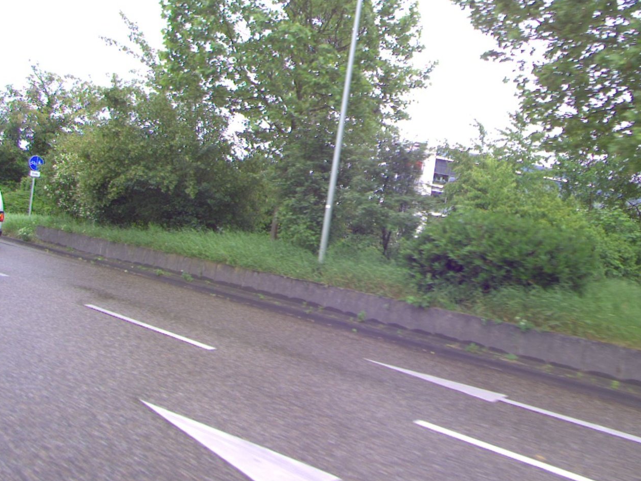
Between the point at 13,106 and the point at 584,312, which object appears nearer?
the point at 584,312

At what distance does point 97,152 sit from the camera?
15454mm

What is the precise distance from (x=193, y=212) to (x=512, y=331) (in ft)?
34.8

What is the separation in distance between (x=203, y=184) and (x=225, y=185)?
86 centimetres

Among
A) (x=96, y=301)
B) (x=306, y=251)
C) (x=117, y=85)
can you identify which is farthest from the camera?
(x=117, y=85)

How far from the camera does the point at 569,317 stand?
7.55 m

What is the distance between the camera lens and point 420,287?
31.5 feet

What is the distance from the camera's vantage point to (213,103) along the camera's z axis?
16015 millimetres

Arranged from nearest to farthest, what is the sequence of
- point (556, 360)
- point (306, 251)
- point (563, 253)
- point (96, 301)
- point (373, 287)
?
point (556, 360), point (563, 253), point (96, 301), point (373, 287), point (306, 251)

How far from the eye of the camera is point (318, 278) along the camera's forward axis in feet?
35.3

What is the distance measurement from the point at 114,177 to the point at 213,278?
5295 millimetres

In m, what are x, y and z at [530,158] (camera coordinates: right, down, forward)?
(10.54, -3.98, 24.41)

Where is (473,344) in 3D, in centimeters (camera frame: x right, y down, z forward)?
(248, 163, 795)

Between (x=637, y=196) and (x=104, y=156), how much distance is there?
109 ft

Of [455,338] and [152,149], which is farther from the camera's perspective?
[152,149]

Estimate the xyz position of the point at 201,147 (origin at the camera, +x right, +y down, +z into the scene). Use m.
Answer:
(-3.29, -2.49, 14.74)

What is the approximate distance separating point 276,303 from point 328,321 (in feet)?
5.00

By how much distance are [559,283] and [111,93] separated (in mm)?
12519

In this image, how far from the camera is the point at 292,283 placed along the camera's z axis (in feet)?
36.4

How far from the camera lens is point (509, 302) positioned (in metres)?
8.03

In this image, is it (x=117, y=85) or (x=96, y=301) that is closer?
(x=96, y=301)

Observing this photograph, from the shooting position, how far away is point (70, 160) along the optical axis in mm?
18306

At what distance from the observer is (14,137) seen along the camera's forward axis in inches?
1249
